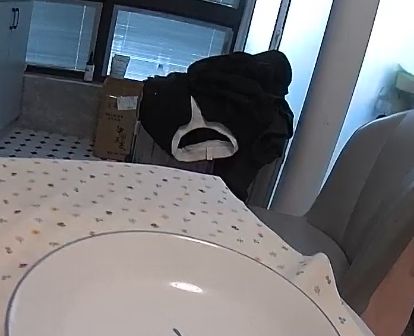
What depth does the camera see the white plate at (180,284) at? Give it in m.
0.311 m.
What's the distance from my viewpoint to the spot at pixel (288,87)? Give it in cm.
148.0 cm.
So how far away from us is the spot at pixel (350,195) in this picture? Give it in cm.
120.4 cm.
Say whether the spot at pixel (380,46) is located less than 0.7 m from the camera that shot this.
No.
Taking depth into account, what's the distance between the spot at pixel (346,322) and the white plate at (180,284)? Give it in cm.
15.1 cm.
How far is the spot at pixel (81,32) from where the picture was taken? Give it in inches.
104.7 in.
